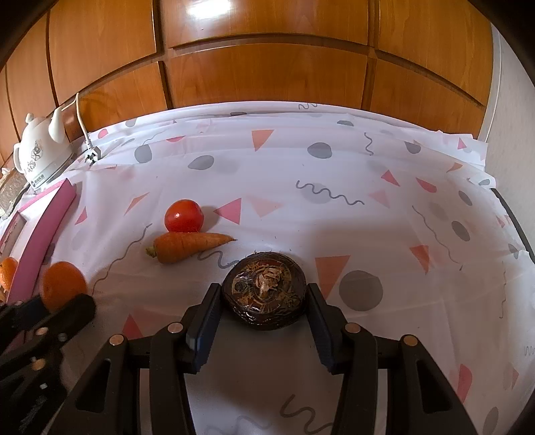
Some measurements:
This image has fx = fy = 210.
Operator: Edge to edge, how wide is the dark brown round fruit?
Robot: 4.5 centimeters
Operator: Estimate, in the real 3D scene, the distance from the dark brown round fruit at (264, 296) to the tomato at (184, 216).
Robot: 8.3 centimeters
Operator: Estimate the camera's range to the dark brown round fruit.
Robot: 9.8 centimeters
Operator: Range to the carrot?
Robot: 13.2 centimeters
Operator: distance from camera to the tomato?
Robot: 14.0 centimeters
